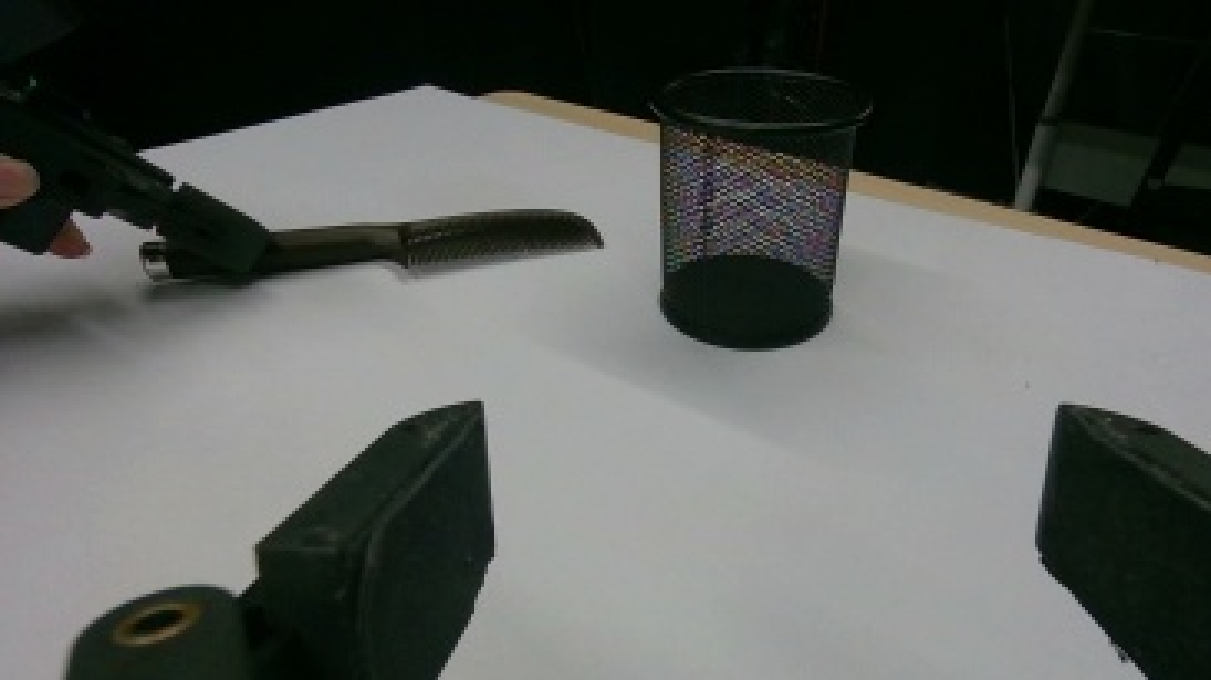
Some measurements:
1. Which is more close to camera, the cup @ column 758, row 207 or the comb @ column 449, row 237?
cup
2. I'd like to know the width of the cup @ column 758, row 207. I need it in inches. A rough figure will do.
3
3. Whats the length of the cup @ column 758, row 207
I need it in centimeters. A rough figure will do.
12
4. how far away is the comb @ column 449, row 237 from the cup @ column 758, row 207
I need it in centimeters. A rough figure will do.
18
